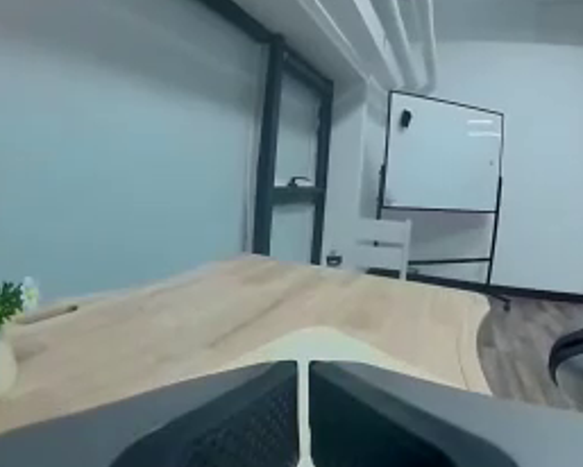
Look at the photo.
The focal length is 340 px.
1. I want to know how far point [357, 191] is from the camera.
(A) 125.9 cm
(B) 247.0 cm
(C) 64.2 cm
B
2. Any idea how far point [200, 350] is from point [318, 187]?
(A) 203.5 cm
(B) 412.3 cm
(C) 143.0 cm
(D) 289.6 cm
A
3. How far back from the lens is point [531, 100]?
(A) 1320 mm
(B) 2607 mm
B
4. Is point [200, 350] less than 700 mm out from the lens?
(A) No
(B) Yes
B
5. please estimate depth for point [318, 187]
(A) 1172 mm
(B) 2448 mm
B
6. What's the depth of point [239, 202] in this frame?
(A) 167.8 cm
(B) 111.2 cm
A
